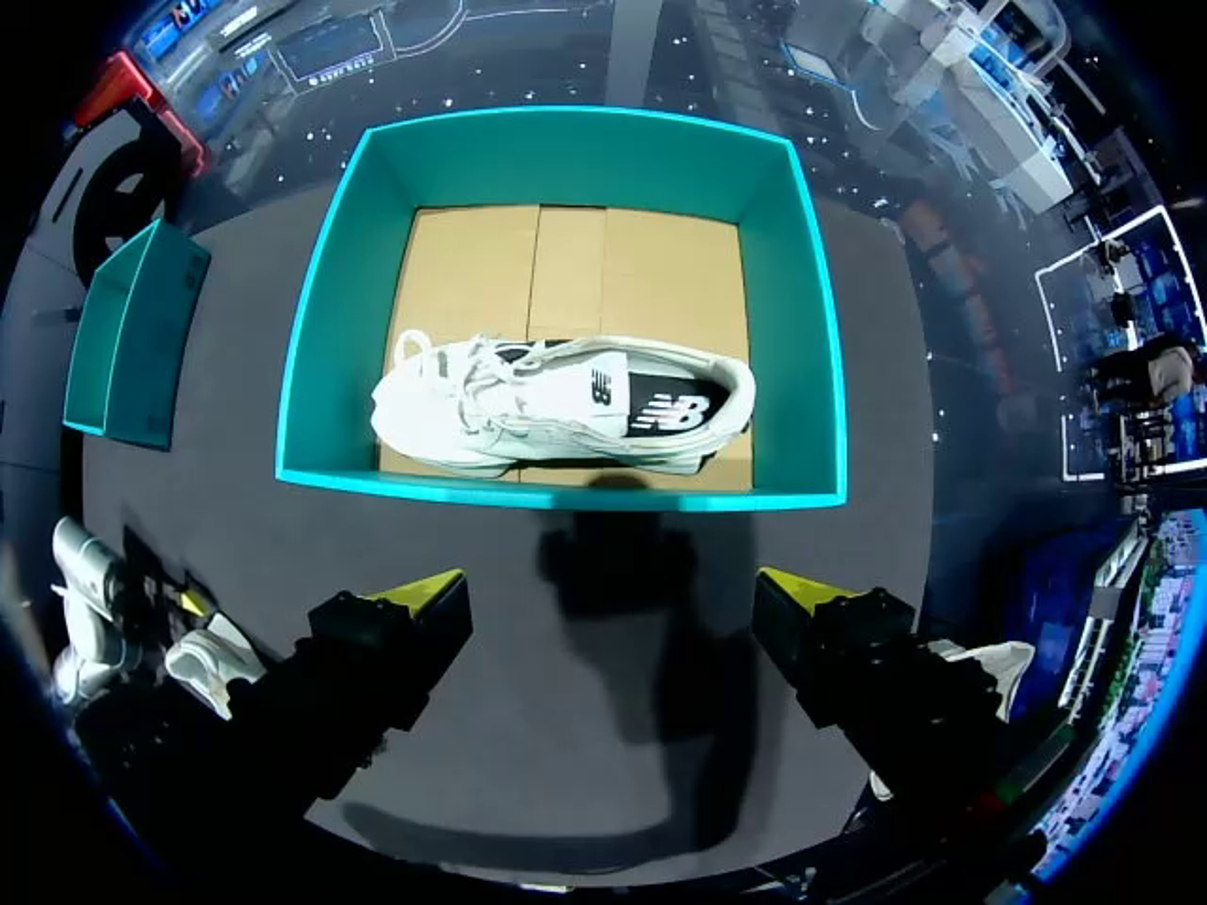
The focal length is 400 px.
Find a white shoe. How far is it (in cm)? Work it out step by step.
Pixel: (561, 400)
Opposite edges: (561, 463), (564, 341)
Size in the image = √((564 - 561)² + (463 - 341)²) = 122 px
Physical size ≈ 7.9 cm
Depth = focal length · physical size / size in the image = 400 · 7.9 / 122 = 25.9 cm
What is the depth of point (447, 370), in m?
0.27
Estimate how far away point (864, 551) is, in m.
0.36
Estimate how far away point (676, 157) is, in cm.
28.6
